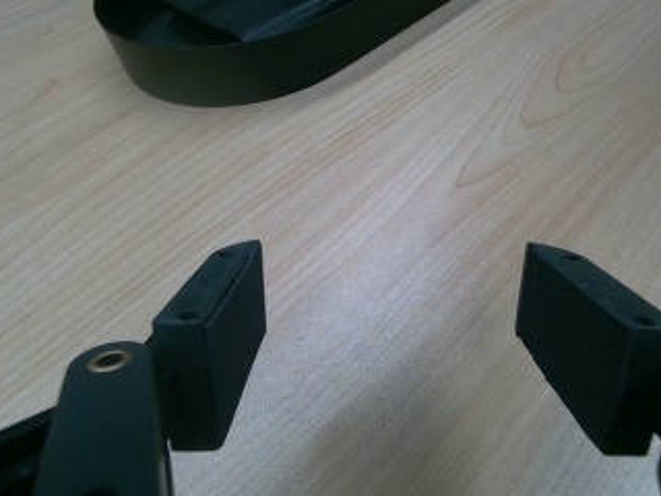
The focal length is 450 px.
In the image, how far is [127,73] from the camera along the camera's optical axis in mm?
242

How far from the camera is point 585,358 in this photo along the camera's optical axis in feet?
0.246

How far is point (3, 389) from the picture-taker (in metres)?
0.145

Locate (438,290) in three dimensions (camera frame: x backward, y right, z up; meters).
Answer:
(-0.147, 0.036, -0.014)

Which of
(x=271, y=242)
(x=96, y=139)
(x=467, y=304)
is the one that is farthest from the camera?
(x=96, y=139)

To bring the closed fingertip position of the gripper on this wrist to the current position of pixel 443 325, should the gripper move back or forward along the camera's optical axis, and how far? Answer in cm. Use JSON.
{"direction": "forward", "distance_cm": 2.6}

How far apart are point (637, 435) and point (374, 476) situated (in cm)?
6.8

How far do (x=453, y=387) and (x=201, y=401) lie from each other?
80 mm

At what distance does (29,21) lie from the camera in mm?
306

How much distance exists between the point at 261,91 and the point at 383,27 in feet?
0.240

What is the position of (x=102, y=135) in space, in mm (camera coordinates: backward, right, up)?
(-220, -110, 54)

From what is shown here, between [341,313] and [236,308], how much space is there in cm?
6.7

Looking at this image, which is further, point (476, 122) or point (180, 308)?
point (476, 122)

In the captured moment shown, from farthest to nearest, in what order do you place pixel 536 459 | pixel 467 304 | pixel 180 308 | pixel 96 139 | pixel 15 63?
pixel 15 63 > pixel 96 139 > pixel 467 304 > pixel 536 459 > pixel 180 308

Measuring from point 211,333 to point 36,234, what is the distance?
5.97 inches

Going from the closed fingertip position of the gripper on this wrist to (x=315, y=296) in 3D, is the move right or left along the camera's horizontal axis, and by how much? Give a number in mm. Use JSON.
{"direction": "left", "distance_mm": 20}

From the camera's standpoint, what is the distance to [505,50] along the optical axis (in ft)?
0.727

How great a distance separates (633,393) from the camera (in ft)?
0.219

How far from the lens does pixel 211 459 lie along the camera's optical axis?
4.89 inches

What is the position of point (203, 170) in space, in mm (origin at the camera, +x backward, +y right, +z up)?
(-196, -55, 33)

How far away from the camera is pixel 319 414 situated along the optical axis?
128mm

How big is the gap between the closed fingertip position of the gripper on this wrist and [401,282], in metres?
0.039

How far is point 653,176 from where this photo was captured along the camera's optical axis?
0.163 meters

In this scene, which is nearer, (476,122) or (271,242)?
(271,242)

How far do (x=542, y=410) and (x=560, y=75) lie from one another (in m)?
0.159

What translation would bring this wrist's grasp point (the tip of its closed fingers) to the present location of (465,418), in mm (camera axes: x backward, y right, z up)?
(-9, 23, -39)

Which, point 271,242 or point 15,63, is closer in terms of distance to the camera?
point 271,242
